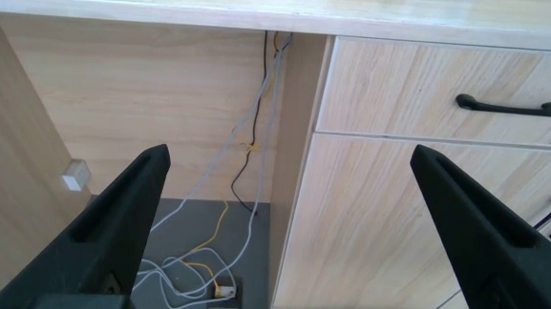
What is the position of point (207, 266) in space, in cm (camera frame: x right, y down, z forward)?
(-24.6, 41.2, 116.0)

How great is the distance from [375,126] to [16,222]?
105.4 cm

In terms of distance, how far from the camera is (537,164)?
454mm

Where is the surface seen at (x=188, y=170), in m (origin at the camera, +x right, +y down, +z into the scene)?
(-0.331, 0.064, 1.230)

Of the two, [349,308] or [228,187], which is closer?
[349,308]

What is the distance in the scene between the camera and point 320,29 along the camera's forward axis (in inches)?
12.58

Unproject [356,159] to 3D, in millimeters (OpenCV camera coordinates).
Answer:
(113, 9, 450)

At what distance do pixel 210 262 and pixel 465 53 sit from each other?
1064 millimetres

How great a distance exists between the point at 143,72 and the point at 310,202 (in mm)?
682

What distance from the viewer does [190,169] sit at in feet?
4.019

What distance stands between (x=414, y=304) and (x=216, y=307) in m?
0.626

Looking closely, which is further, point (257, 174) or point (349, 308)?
point (257, 174)

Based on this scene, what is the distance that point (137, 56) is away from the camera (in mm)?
907

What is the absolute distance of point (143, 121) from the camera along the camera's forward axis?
1.068 metres

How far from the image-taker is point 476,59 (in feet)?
1.123

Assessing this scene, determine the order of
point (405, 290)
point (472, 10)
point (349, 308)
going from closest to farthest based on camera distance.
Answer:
point (472, 10) → point (405, 290) → point (349, 308)

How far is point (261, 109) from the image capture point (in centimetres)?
102.0

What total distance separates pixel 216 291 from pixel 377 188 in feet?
2.698

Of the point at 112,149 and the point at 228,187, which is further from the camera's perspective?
the point at 228,187

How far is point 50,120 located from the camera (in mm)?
1063

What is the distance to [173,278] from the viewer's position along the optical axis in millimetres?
1128

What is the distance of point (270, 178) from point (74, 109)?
70.9 cm

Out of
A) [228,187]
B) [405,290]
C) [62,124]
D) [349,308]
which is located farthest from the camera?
[228,187]
